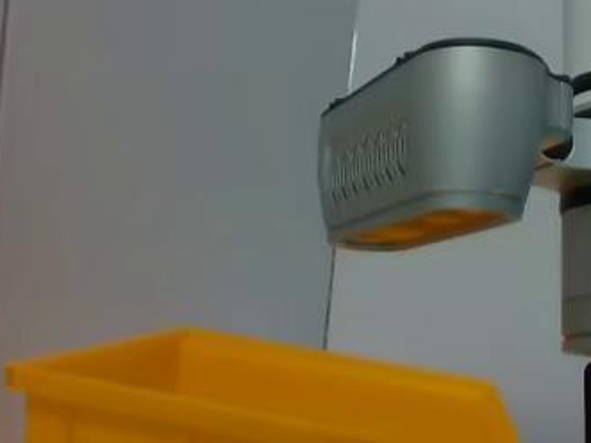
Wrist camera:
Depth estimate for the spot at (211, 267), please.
Approximately 0.783 m

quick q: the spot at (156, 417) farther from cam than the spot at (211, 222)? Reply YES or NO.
NO

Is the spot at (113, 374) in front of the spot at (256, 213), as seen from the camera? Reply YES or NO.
YES

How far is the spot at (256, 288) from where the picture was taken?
Approximately 0.842 m

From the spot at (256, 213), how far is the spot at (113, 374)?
Approximately 0.295 m

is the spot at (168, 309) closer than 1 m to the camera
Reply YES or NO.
YES

